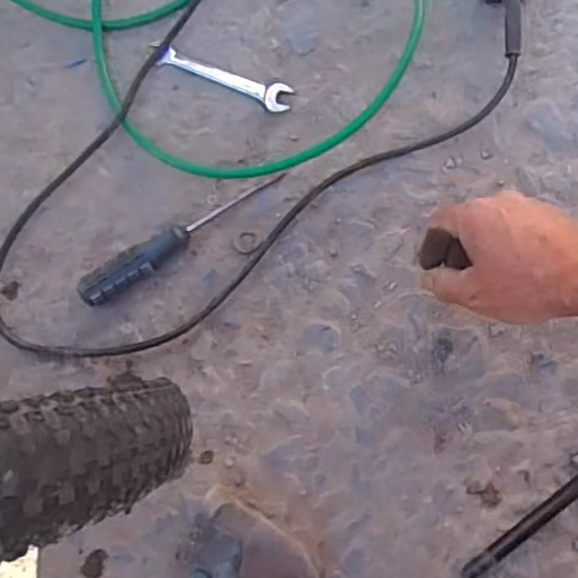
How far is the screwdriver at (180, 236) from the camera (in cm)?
55.1
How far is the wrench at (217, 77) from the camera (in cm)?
60.4
